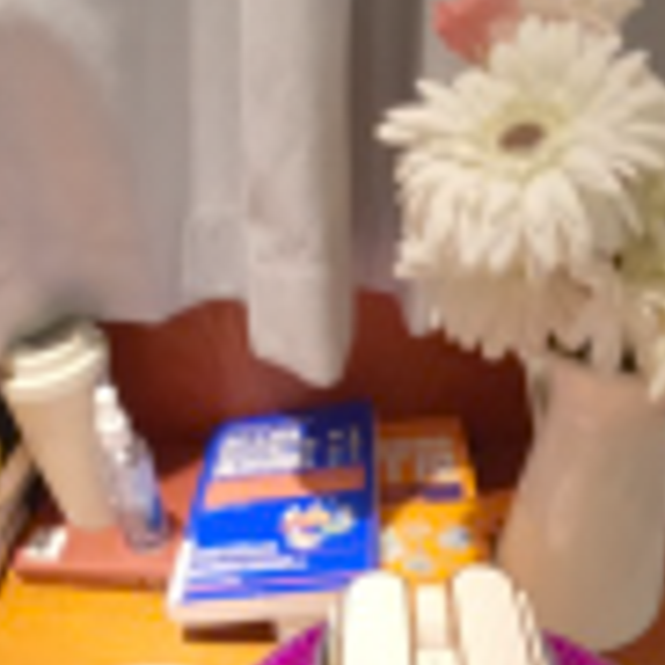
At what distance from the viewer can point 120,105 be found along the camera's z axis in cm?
37.9

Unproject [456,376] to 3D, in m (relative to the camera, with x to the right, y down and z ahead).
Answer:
(0.108, 0.038, 0.551)

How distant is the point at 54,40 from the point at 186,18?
11.8 centimetres

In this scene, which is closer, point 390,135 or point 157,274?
point 390,135

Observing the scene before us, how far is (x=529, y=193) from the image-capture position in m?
0.21

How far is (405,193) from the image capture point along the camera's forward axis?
26.1 centimetres

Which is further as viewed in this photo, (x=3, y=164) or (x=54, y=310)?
(x=54, y=310)

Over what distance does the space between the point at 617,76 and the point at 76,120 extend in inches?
12.22

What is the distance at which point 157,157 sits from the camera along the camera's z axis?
428 mm

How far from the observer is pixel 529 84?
0.23 m

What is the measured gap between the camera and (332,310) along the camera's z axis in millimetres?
346

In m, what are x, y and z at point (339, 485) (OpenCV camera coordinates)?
(0.004, 0.112, 0.464)

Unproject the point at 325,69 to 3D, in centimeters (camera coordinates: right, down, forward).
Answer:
(-0.7, -13.1, 30.1)

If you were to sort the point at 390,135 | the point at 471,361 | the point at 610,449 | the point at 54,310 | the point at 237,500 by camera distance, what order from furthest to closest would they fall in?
1. the point at 471,361
2. the point at 237,500
3. the point at 54,310
4. the point at 610,449
5. the point at 390,135

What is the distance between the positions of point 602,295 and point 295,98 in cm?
17.3

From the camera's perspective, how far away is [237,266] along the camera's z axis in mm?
492

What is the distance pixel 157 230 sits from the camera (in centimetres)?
44.8

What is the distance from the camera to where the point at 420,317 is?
1.365 feet

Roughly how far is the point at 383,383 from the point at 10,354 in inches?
12.25

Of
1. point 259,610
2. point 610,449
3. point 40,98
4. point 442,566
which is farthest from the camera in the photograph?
point 442,566

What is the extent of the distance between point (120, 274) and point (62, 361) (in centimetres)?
7.5

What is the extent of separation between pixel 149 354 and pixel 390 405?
0.718 ft

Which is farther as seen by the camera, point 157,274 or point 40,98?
point 157,274
